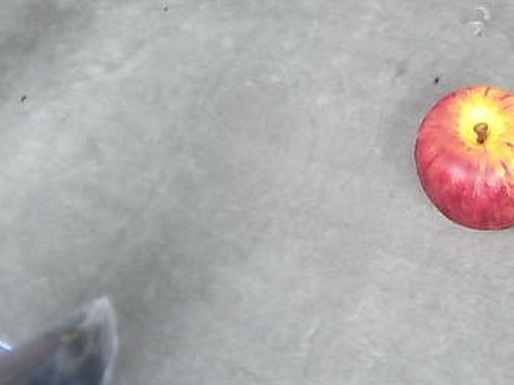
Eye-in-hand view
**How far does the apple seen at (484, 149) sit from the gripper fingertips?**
0.221 m.

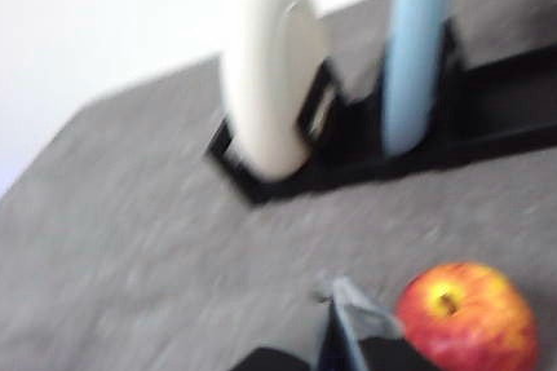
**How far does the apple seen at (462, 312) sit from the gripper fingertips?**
0.184 m.

